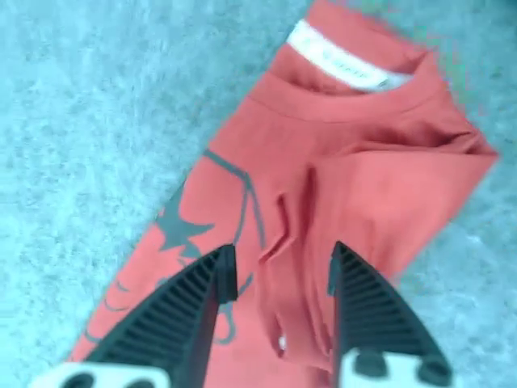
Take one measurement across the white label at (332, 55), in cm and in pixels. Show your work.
Physical span ≈ 6.3 cm
Opposite edges: (290, 34), (394, 87)
Span in pixels = √((394 - 290)² + (87 - 34)²) = 117 px
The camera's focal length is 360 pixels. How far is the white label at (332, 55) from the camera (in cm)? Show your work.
Distance from the camera = focal length × physical span / span in pixels = 360 × 6.3 / 117 = 19.4 cm
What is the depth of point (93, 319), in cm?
23.7
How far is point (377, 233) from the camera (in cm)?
17.8
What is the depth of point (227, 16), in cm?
20.8
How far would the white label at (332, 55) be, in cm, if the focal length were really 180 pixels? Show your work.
Distance from the camera = focal length × physical span / span in pixels = 180 × 6.3 / 117 = 9.7 cm
